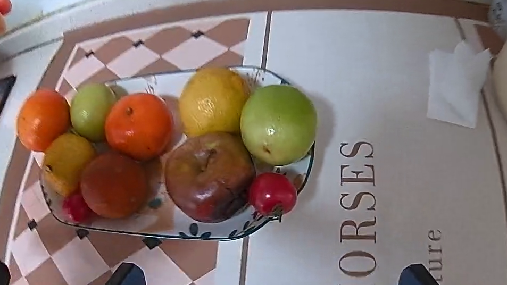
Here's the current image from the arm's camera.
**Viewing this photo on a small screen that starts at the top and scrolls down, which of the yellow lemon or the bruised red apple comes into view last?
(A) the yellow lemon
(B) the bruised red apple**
B

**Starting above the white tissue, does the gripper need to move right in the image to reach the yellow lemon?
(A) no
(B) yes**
A

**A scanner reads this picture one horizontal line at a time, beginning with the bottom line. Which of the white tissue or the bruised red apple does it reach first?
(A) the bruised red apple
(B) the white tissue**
A

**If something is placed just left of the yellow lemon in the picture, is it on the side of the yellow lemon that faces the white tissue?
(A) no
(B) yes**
A

